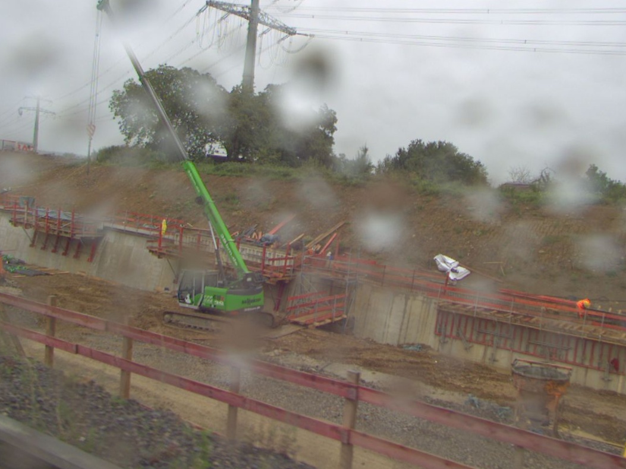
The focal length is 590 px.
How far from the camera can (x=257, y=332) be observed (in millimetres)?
27611

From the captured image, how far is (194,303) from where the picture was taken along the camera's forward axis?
28.2 meters

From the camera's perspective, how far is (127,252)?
151ft

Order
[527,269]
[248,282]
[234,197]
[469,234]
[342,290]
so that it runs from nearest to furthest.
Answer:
[248,282] < [527,269] < [342,290] < [469,234] < [234,197]

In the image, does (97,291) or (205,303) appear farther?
(97,291)

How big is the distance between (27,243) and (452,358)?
145 feet

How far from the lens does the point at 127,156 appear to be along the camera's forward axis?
69.5 metres

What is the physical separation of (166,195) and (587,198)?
35.8m

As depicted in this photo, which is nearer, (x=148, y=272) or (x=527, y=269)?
(x=527, y=269)

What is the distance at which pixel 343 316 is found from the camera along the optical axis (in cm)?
3234

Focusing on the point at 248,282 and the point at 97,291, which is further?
the point at 97,291

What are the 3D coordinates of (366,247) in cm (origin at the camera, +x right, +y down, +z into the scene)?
(346, 79, 3800)

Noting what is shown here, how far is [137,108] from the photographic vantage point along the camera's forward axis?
3139 inches

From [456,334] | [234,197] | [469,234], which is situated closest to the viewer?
[456,334]

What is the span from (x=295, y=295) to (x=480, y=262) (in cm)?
1123

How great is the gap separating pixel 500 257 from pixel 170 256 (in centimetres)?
2130

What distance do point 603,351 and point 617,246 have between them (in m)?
8.18

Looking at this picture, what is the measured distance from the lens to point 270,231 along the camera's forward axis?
4301cm

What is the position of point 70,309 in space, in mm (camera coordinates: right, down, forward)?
(-12422, 3707, 30259)

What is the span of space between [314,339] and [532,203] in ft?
62.8

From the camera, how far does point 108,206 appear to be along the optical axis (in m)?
55.2

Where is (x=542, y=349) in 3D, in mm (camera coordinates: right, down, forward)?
(10880, 5277, 27697)

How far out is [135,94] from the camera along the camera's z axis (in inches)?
3096
